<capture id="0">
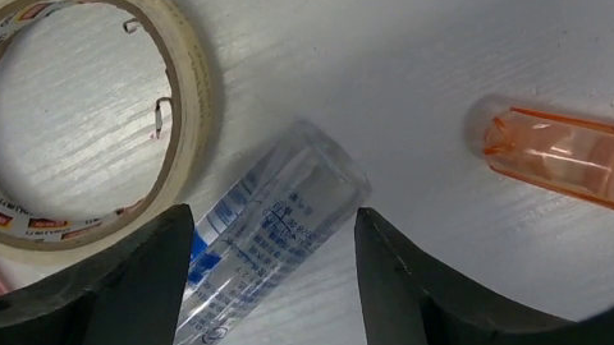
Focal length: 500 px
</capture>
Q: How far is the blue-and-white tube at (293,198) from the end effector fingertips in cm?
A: 1.0
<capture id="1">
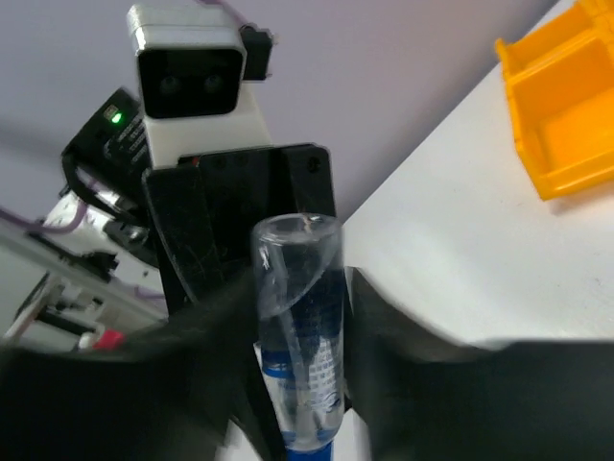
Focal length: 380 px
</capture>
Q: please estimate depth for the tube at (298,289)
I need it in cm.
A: 12.0
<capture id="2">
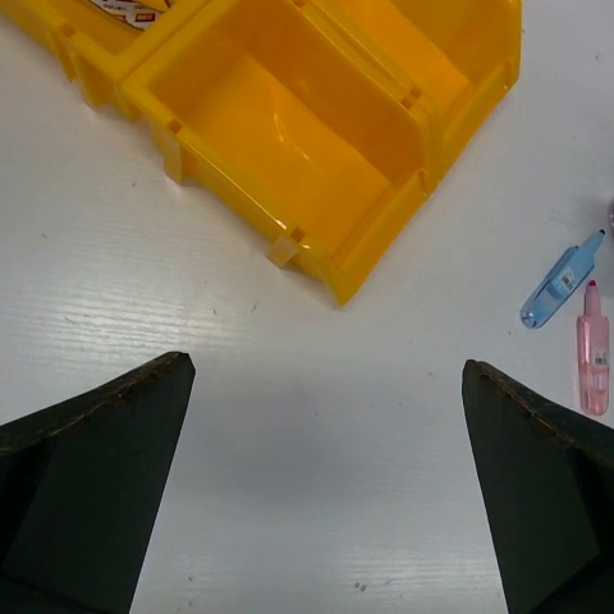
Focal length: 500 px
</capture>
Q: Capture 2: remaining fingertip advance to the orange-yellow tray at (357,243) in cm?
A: 16.5
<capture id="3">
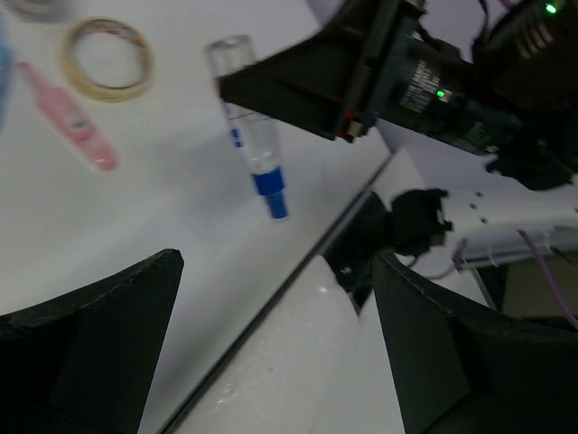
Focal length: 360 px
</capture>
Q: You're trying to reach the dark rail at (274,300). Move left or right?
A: left
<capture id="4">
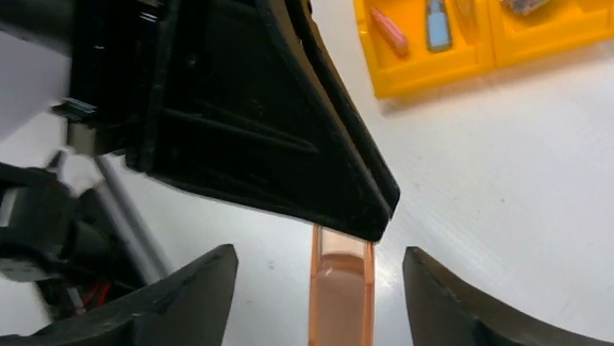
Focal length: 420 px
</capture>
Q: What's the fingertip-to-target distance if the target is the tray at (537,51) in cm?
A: 36.0
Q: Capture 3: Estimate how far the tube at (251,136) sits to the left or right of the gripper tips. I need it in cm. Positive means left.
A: 2.0
